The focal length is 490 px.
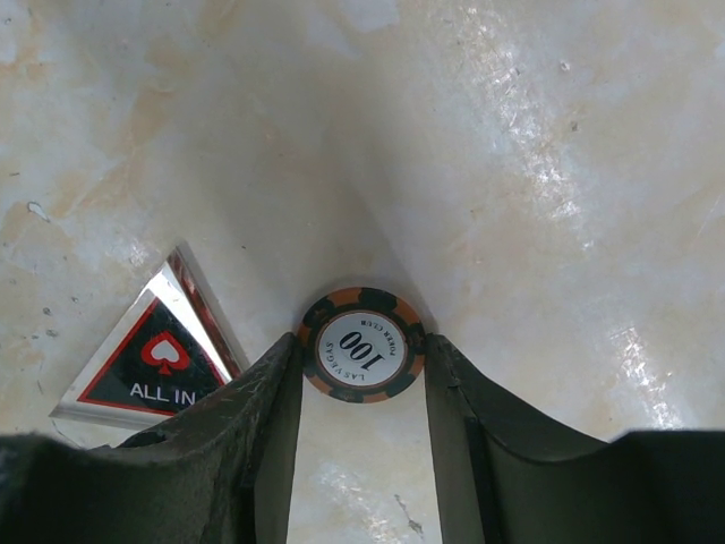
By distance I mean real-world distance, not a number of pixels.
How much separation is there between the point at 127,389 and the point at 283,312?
58mm

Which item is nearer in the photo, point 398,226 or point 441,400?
point 441,400

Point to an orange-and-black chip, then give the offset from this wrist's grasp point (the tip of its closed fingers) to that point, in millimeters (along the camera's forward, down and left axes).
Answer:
[361,346], offset (-1, 1, 2)

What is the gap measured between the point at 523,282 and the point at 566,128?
44mm

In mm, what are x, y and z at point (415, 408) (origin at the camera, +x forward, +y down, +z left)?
(161, 45, -18)

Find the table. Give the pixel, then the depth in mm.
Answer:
(627,170), 128 mm

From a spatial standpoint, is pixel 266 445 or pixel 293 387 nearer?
pixel 266 445

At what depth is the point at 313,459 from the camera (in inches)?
6.72

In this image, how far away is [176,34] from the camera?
0.392 feet

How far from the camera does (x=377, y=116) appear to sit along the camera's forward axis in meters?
0.12

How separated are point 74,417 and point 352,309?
0.10 m

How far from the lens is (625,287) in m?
0.14

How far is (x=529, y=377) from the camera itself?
155 mm

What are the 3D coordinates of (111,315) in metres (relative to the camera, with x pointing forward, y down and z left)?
(0.150, 0.013, 0.076)

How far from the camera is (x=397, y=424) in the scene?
0.16 m

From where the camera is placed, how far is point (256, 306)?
14.7 cm

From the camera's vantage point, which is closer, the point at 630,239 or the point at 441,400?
the point at 441,400

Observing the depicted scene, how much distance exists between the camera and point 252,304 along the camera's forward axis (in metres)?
0.15

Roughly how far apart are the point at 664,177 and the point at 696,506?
0.402 ft
